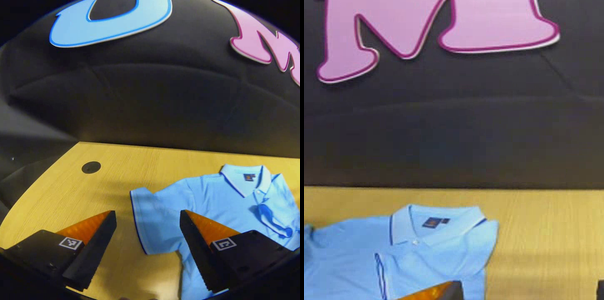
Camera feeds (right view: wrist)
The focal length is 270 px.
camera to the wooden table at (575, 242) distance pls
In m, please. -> About 0.333 meters.
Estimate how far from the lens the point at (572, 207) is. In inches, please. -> About 16.2 inches.
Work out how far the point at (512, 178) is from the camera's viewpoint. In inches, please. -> About 19.1 inches.
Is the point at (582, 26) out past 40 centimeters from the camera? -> No.
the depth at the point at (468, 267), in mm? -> About 329 millimeters.
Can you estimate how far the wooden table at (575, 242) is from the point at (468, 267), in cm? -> About 16.4 centimeters.
